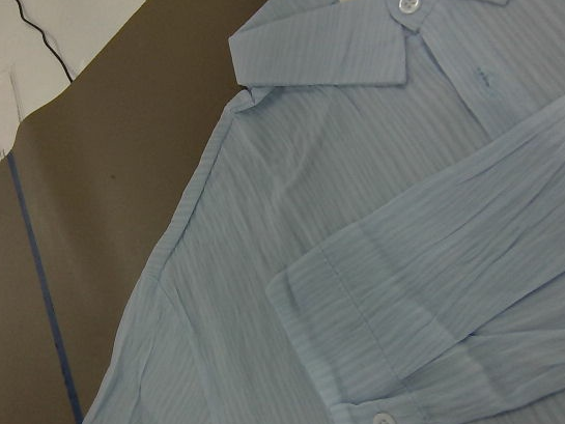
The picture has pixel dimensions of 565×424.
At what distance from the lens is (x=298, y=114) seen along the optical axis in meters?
0.321

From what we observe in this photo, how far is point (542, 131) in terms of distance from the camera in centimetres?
24.3

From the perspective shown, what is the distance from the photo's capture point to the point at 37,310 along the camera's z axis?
441 mm

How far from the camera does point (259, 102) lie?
13.30 inches

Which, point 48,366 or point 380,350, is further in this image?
point 48,366

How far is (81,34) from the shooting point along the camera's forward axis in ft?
2.081

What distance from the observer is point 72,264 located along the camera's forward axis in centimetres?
42.3

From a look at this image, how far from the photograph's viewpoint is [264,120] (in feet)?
1.097

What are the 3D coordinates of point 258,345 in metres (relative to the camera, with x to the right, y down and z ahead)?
(-0.016, 0.088, 0.312)

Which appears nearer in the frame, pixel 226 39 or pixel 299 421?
pixel 299 421

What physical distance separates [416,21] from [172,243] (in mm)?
226

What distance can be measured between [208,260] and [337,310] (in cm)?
10.6

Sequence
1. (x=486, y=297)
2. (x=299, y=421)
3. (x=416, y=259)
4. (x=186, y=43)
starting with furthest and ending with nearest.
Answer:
1. (x=186, y=43)
2. (x=299, y=421)
3. (x=416, y=259)
4. (x=486, y=297)

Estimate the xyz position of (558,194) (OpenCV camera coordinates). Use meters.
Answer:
(0.134, -0.009, 0.236)

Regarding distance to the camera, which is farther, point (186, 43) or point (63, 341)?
point (63, 341)

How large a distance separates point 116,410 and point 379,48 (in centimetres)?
32.6

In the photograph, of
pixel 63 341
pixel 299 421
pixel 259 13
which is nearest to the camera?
pixel 299 421

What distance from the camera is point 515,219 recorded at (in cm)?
24.4

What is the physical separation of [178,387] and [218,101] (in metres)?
0.212

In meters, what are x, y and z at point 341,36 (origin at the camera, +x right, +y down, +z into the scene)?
(0.038, -0.112, 0.310)

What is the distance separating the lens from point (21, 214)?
1.555ft

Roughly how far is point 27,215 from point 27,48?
1.176 feet
